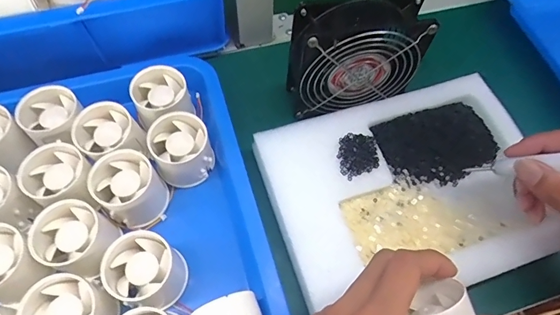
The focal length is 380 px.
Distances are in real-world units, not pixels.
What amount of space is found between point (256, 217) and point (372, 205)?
106mm

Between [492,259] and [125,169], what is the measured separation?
0.322 metres

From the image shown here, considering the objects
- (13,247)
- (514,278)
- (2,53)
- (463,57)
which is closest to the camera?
(13,247)

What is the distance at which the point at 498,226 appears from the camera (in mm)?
346

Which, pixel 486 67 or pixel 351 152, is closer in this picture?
pixel 351 152

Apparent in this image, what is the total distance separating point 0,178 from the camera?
1.041 ft

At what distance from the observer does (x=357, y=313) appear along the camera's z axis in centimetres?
21.2

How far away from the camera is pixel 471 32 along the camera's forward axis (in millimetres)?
450

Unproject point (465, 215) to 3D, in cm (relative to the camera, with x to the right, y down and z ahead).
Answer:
(17.2, 5.4, 35.1)

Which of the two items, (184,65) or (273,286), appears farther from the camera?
(184,65)

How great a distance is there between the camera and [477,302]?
0.334 metres

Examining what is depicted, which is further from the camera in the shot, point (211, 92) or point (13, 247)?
point (211, 92)

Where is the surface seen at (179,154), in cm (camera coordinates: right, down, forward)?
(-8.9, -0.3, 33.3)

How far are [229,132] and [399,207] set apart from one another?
17.2cm

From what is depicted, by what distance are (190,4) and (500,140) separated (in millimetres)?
340

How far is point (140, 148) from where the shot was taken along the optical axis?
34.1cm

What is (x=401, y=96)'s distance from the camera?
39.2cm

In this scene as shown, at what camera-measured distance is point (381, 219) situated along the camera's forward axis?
13.33 inches

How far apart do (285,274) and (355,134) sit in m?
0.143

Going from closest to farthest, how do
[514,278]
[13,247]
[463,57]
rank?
[13,247] → [514,278] → [463,57]

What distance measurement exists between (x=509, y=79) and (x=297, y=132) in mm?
389

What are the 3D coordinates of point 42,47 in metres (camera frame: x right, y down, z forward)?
(-0.229, -0.106, 0.364)

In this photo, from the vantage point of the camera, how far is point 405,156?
359mm
